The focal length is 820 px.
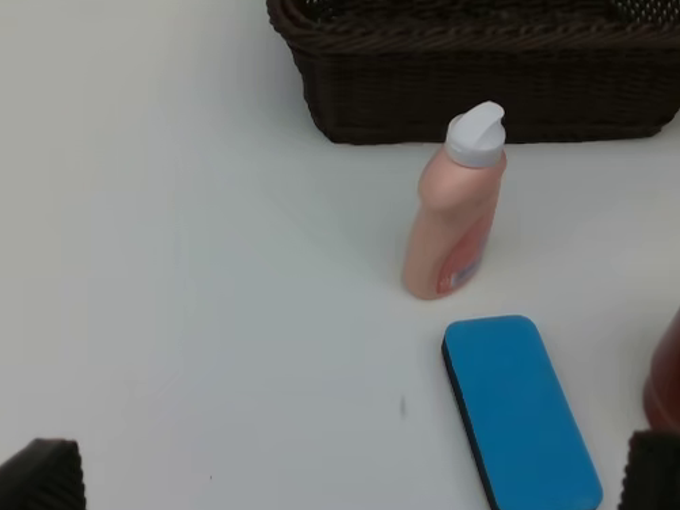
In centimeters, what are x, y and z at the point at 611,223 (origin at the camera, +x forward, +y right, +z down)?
(53.4, 17.4, -2.0)

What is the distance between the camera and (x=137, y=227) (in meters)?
0.497

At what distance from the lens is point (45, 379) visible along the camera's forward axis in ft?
1.393

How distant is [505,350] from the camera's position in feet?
1.442

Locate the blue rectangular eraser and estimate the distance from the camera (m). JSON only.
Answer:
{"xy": [521, 417], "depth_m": 0.417}

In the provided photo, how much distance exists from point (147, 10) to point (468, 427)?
0.419 metres

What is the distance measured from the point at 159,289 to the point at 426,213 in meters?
0.159

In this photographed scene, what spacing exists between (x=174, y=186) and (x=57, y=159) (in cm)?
7.8

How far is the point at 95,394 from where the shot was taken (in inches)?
16.59

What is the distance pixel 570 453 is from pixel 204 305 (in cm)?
20.9

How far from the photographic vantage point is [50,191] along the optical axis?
0.509 metres

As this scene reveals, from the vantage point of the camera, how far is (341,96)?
0.513 metres

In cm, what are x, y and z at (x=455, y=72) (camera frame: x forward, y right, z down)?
(50.4, 7.0, -11.1)

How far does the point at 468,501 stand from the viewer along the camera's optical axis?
0.404 metres

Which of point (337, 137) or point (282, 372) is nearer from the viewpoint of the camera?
point (282, 372)

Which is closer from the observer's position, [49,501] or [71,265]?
[49,501]

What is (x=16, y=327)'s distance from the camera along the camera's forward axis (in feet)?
1.449

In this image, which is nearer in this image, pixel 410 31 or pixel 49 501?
pixel 49 501
